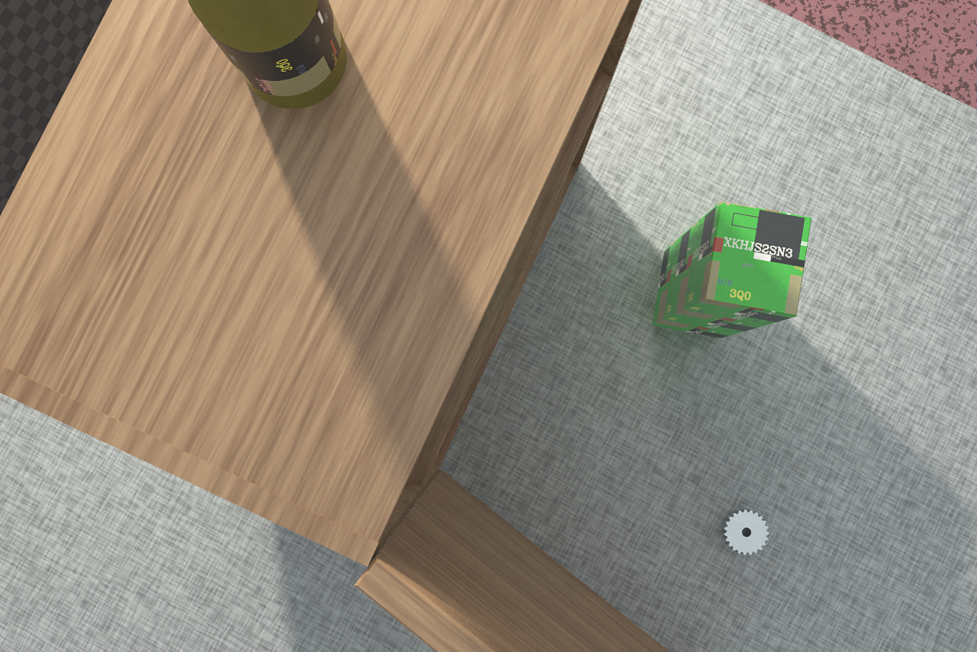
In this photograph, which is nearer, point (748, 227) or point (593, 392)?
point (748, 227)

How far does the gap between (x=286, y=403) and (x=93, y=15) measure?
1.061m

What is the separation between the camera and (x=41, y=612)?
0.791 meters

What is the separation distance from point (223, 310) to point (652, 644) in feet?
1.778

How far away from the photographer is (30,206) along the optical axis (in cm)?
35.0

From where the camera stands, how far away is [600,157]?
32.65 inches

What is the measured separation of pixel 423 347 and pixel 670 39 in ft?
1.990

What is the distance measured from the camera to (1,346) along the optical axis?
13.57 inches

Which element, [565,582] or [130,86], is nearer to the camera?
[130,86]

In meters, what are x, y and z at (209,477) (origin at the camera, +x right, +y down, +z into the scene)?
(-0.109, 0.059, 0.340)

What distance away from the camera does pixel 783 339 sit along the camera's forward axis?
0.813 m

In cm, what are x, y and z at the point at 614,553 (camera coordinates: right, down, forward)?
(11.6, 20.8, 79.6)

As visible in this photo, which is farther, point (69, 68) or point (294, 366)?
point (69, 68)

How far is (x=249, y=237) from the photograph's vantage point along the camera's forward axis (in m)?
0.349

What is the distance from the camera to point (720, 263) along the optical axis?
61.7cm

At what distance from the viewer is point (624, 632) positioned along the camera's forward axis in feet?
2.224

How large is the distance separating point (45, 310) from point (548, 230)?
0.528m
